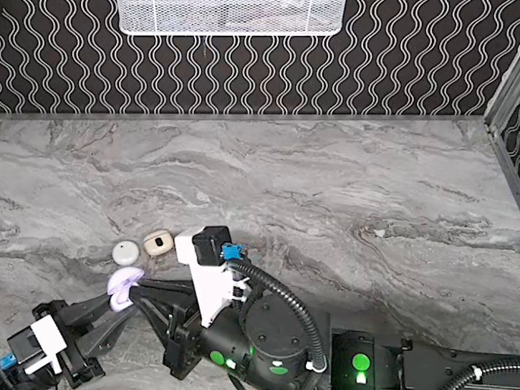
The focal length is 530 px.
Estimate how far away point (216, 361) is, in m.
0.518
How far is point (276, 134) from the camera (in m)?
1.201
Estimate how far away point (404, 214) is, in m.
1.068
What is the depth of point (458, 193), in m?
1.101
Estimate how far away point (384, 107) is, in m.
1.259
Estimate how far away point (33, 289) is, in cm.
96.6
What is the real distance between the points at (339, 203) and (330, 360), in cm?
69.1
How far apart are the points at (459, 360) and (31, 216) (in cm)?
83.6
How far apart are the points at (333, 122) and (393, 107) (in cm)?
15.7
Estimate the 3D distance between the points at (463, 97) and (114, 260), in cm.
86.0
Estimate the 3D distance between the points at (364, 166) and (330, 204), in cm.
12.8
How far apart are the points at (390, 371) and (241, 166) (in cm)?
70.8
